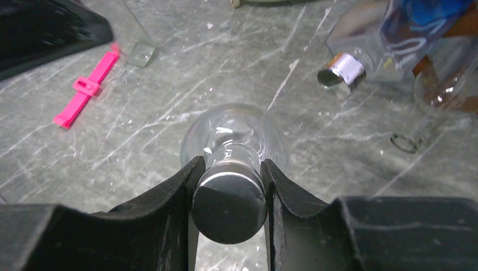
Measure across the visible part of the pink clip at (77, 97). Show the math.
Real size ≈ 15.9 cm
Edges: (58, 123), (112, 52)
Apparent size = √((112 - 58)² + (123 - 52)²) = 89 px
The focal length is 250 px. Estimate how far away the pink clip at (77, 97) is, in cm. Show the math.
Depth = focal length · real size / apparent size = 250 · 15.9 / 89 = 44.7 cm
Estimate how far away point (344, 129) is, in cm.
33.3
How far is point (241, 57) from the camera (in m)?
0.41
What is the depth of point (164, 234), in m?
0.07
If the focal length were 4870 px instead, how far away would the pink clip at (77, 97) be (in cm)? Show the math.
Depth = focal length · real size / apparent size = 4870 · 15.9 / 89 = 870.0 cm
